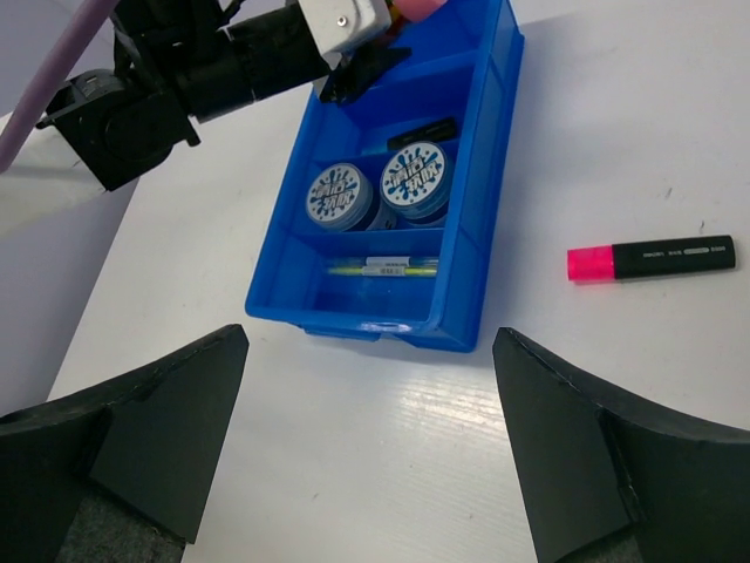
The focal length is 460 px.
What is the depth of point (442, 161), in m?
0.370
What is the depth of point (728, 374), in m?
0.287
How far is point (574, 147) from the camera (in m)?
0.399
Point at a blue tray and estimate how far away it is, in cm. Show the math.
Position in the image: (459, 75)
Opposite edges: (294, 149), (501, 181)
Apparent span = √((501 - 294)² + (181 - 149)²) = 209 px
Real span ≈ 20.5 cm
Distance from the camera = focal length × real span / apparent span = 460 × 20.5 / 209 = 45.1 cm
